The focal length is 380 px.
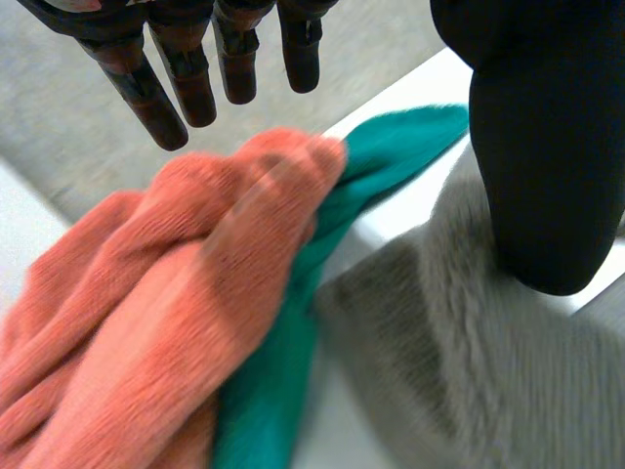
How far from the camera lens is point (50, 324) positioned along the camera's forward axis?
192 mm

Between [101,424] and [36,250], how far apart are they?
382 mm

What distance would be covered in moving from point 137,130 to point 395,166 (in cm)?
39.6

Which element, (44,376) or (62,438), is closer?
(62,438)

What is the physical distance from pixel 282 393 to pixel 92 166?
47.6cm

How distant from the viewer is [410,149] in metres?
0.254

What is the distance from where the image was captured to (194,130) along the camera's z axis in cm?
52.1

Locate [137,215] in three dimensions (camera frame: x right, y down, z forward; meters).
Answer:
(-0.089, -0.011, 0.193)

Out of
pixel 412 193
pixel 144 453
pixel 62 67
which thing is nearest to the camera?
pixel 144 453

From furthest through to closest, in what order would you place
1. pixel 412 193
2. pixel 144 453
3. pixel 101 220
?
pixel 101 220
pixel 412 193
pixel 144 453

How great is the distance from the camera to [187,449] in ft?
0.472

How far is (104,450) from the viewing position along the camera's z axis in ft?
0.415

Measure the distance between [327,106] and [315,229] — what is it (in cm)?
36.3

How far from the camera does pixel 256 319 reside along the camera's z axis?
14.5 cm

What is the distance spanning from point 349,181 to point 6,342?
27.9 cm

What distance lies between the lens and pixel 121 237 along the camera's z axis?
7.39 inches

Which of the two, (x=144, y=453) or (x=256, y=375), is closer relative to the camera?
(x=144, y=453)

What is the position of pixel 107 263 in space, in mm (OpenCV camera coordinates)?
(-100, 12, 186)

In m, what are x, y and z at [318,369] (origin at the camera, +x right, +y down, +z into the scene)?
(0.002, 0.059, 0.171)

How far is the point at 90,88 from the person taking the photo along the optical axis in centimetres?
47.3

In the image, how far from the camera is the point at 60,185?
0.503 meters

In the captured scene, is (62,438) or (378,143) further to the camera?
(378,143)

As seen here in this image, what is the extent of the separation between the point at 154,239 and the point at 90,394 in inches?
2.87
